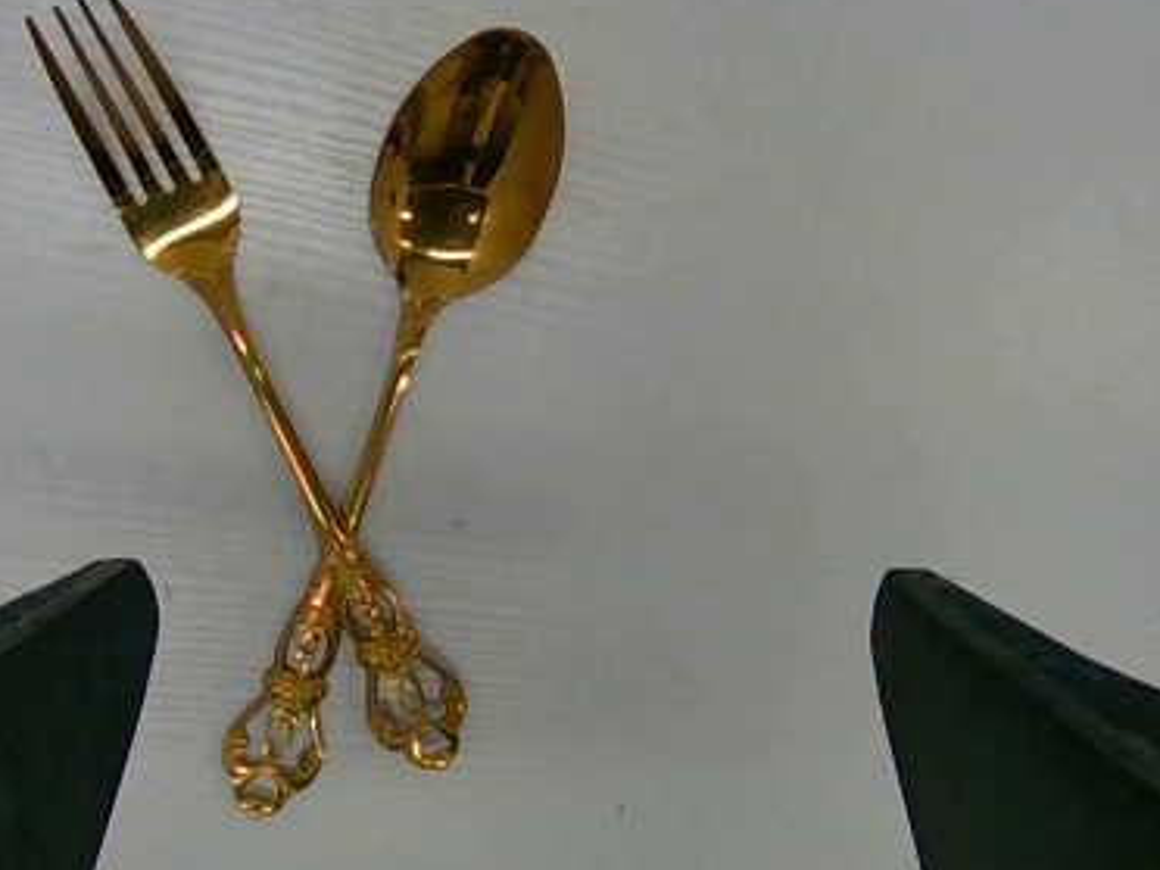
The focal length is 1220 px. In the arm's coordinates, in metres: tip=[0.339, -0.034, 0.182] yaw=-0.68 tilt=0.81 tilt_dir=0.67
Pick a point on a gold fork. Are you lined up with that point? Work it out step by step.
Gold fork: at (213, 272)
Where the gripper would land if it went straight down: (395, 453)
Gap right in the picture ≈ -0.044 m
Gap up in the picture ≈ 0.044 m
Picture right, in the arm's axes = (cos(yaw), sin(yaw)) = (cos(-0.68), sin(-0.68)) = (0.778, -0.629)
Picture up, in the arm's axes = (-sin(yaw), cos(yaw)) = (0.629, 0.778)
Move = gap right · picture right + gap up · picture up = -0.044 · (0.778, -0.629) + 0.044 · (0.629, 0.778) = (-0.007, 0.062) m
New position = tip + move = (0.339, -0.034) + (-0.007, 0.062) = (0.332, 0.028) m
Distance to move = √((-0.007)² + 0.062²) = 0.062 m
Lined up (within 0.02 m)? 0.062 ≥ 0.02, so no
